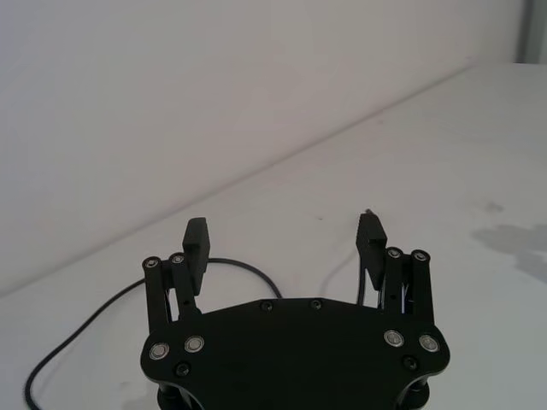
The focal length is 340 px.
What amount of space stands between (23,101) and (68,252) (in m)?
0.182

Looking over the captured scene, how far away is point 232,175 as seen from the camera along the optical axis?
0.506 metres

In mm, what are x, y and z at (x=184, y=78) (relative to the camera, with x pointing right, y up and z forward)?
(-108, 156, 408)

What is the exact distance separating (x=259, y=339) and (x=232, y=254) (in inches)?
11.74

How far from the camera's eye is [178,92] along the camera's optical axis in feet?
1.351

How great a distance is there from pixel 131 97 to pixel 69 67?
66 mm

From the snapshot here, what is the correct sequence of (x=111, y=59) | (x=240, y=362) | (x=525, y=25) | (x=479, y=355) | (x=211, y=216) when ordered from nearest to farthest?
(x=240, y=362)
(x=479, y=355)
(x=111, y=59)
(x=211, y=216)
(x=525, y=25)

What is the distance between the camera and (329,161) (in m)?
0.543

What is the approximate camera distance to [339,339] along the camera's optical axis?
0.101 metres

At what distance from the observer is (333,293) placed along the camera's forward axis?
32.8 centimetres

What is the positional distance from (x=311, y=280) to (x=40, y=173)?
0.316 m

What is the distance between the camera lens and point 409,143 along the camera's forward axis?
0.538m

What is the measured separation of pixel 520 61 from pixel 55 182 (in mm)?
1024

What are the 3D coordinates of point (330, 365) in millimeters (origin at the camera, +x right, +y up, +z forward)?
(16, -45, 95)

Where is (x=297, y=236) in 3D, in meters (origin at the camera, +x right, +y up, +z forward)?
(0.029, -0.036, 0.408)

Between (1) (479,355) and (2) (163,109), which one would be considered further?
(2) (163,109)

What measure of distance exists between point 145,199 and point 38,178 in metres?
0.120

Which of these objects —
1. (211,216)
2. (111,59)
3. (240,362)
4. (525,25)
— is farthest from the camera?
(525,25)

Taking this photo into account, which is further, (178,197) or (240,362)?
(178,197)

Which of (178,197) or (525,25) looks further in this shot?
(525,25)

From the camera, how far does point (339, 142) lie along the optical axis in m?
0.582

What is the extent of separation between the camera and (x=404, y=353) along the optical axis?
0.097 metres

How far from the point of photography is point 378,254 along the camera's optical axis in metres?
0.152
